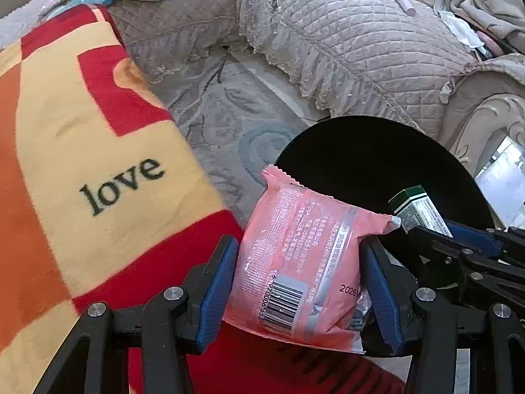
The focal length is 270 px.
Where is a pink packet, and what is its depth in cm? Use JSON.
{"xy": [296, 275], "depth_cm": 9.9}
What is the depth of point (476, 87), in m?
0.47
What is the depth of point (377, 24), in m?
0.59
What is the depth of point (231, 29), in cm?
95.8
